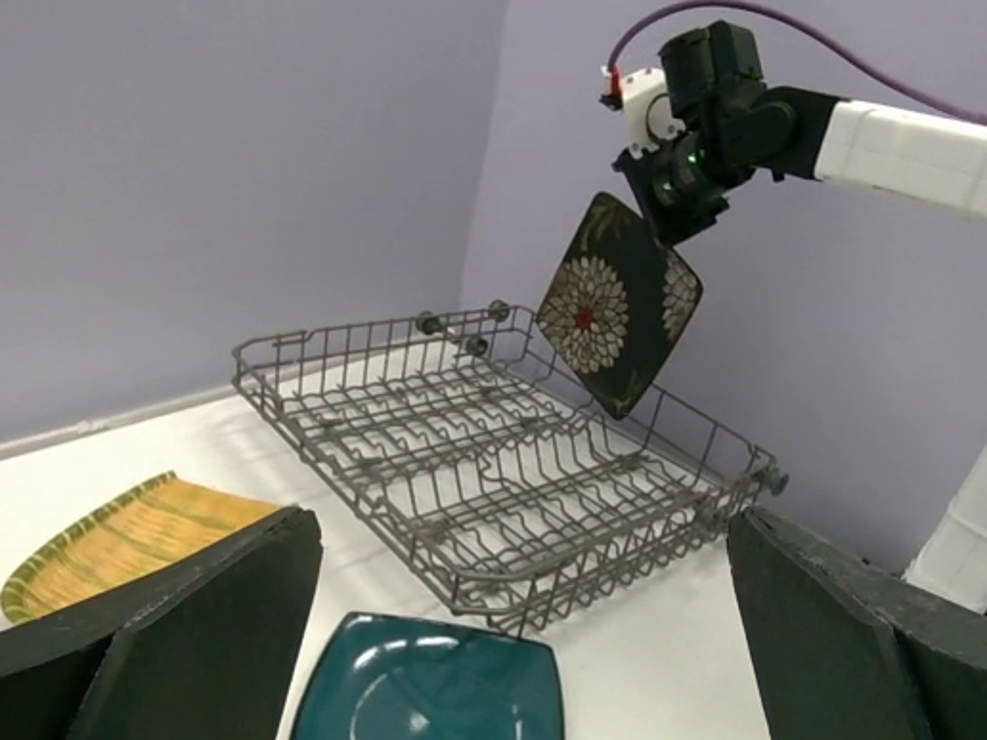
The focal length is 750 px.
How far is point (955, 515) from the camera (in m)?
0.51
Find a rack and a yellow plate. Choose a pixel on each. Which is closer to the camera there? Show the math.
Rack: at (528, 505), depth ≈ 79.9 cm
Yellow plate: at (167, 519), depth ≈ 63.7 cm
Comparison: 63.7 < 79.9
Answer: yellow plate
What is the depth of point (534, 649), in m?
0.59
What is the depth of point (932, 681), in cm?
7.2
